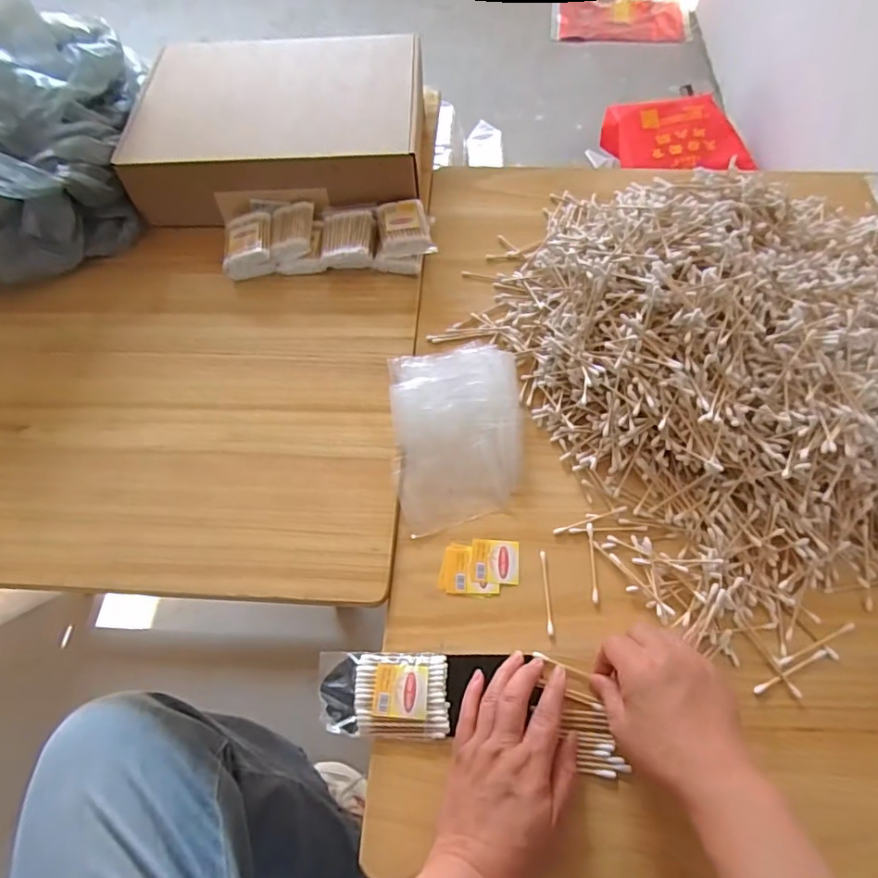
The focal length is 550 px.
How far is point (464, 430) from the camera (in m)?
0.535
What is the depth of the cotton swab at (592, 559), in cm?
49.2
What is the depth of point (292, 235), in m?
0.653
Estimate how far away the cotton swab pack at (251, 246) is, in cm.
66.4
